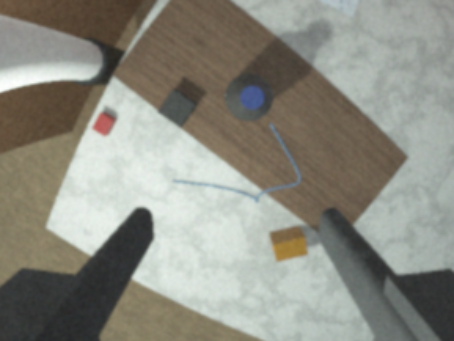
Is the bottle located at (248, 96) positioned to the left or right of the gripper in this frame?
Right

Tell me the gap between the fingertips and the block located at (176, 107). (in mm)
About 446 millimeters

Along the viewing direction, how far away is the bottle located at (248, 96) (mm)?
About 425 millimeters

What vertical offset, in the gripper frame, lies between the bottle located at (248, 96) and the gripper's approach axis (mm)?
62 millimeters up

